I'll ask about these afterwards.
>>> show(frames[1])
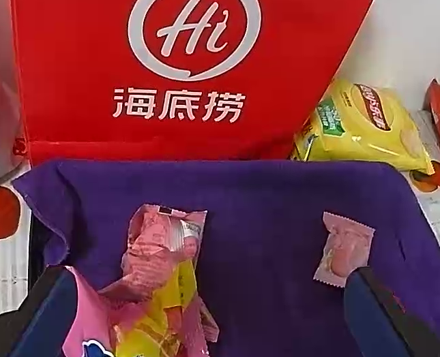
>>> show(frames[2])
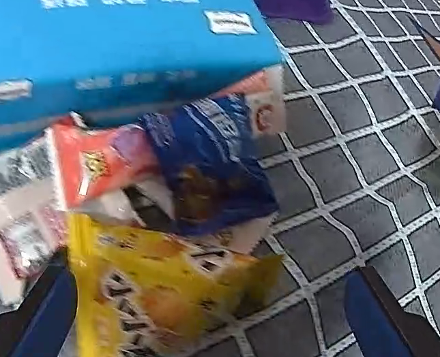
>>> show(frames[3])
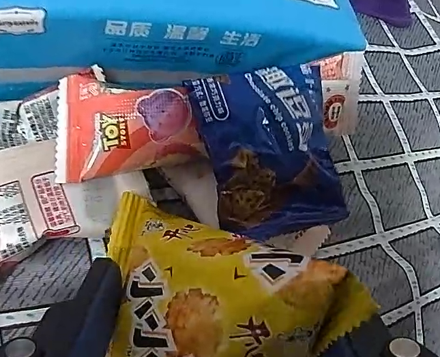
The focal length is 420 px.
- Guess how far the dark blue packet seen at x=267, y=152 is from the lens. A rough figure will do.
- 5 inches.
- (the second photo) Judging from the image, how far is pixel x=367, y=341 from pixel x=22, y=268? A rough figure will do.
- 5 inches.
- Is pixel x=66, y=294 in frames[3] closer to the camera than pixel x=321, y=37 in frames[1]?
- Yes.
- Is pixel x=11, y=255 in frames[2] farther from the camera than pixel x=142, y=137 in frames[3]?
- Yes.
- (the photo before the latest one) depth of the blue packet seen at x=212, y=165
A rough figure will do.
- 7 inches.
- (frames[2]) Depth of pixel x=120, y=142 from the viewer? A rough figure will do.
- 7 inches.
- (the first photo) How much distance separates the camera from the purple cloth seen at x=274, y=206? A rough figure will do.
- 14 inches.
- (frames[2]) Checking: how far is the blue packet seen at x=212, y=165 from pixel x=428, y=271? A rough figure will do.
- 7 inches.
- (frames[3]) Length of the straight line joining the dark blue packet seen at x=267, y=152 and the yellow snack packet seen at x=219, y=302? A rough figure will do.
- 2 inches.
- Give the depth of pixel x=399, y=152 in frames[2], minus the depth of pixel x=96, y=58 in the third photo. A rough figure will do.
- 6 inches.
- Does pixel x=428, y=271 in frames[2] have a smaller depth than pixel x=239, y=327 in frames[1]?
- Yes.
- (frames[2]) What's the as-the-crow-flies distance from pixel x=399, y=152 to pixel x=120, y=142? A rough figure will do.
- 8 inches.
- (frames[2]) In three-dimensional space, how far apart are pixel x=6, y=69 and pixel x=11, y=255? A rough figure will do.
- 3 inches.
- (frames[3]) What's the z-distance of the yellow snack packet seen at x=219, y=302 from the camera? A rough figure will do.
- 4 inches.
